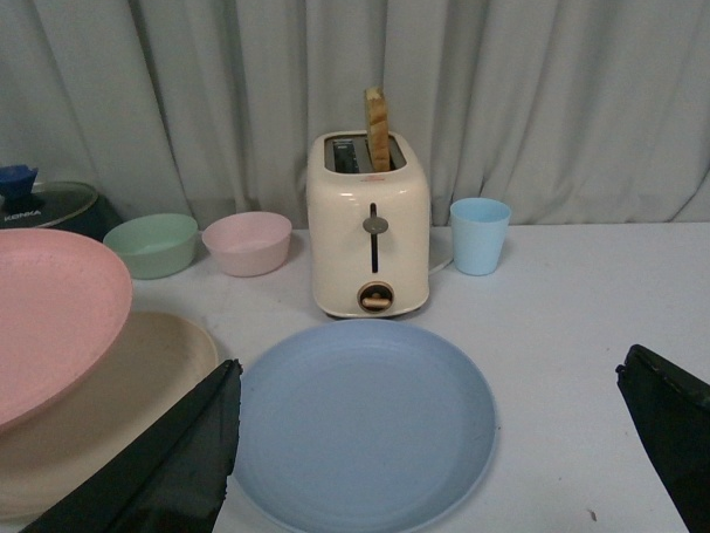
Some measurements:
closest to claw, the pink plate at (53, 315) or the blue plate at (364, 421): The blue plate.
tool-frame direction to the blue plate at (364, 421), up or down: Down.
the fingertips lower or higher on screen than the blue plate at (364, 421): Higher.
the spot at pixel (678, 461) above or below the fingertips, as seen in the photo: Below.
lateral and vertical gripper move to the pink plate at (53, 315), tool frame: Left by 28.7 cm / down by 17.4 cm.
